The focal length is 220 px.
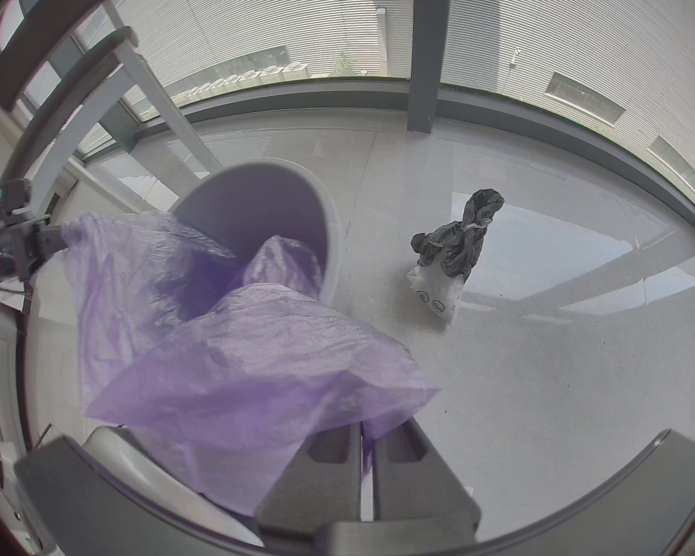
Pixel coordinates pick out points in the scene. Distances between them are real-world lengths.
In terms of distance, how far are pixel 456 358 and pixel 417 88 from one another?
552mm

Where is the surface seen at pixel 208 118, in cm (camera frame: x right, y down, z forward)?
(-56.4, -61.8, 66.0)

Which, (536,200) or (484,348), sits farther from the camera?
(536,200)

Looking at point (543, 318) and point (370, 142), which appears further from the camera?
point (370, 142)

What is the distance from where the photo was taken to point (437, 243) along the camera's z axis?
0.935ft

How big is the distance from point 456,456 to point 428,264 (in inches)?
12.70

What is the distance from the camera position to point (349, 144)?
49.7 centimetres

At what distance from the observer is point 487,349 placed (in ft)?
1.046

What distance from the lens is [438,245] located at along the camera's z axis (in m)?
0.285

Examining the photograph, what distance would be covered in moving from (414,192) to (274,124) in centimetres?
50.1

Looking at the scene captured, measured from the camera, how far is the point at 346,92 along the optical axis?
1.630ft

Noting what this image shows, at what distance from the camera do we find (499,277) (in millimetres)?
348

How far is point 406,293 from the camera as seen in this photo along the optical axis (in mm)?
371

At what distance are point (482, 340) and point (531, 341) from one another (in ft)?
0.323

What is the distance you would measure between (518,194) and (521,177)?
0.059 m

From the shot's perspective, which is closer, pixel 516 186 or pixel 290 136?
pixel 516 186

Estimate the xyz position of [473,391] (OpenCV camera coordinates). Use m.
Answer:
(0.203, 0.189, 0.304)

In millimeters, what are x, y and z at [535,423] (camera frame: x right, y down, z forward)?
(322, 261, 262)

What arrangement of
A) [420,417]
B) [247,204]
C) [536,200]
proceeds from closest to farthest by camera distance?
[247,204], [420,417], [536,200]

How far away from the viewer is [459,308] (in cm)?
34.7

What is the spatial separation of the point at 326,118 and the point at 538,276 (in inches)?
26.31

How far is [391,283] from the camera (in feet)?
1.248

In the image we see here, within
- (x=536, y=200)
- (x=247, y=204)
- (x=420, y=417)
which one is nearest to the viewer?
(x=247, y=204)
